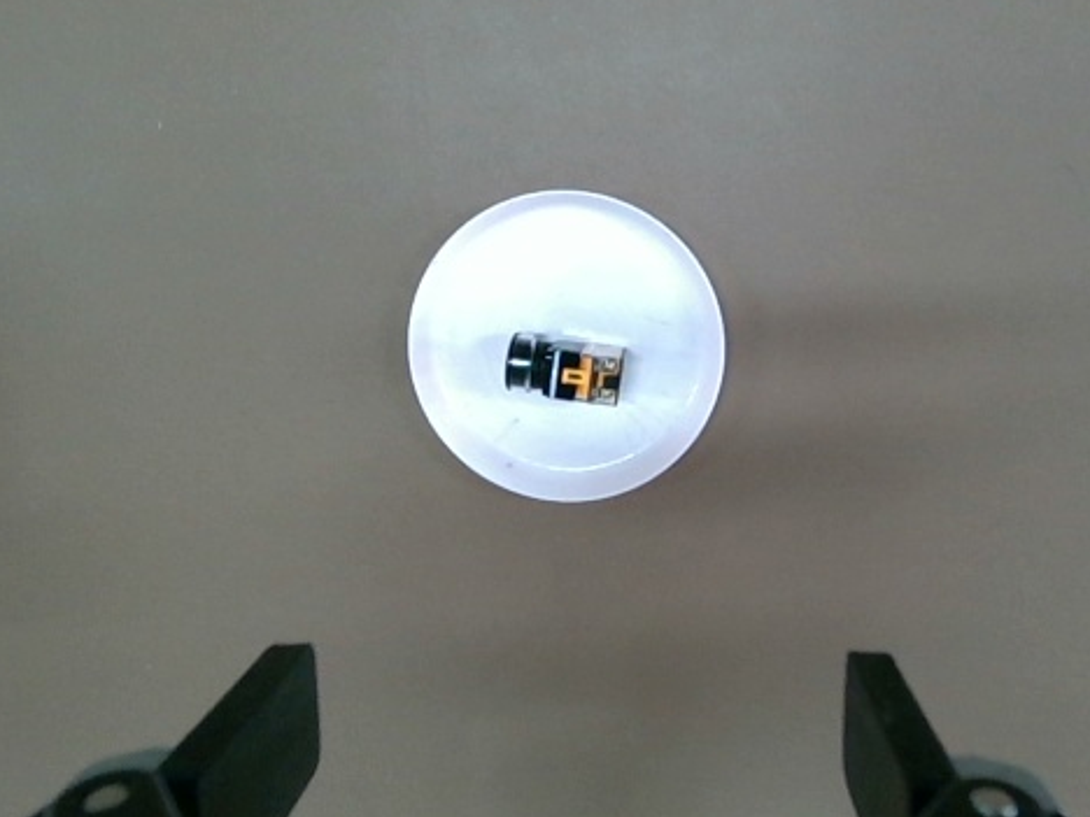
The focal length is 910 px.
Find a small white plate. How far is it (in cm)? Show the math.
Pixel: (478, 448)
Edge pixels: (408, 346), (725, 346)
Apparent size = 725 − 408 = 317 px
True size ≈ 18.7 cm
Depth = focal length × true size / apparent size = 910 × 18.7 / 317 = 53.7 cm
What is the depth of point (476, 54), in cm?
51.6
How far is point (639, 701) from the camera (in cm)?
58.7
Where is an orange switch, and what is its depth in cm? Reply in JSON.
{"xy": [569, 368], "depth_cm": 51.0}
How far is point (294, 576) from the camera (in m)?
0.58
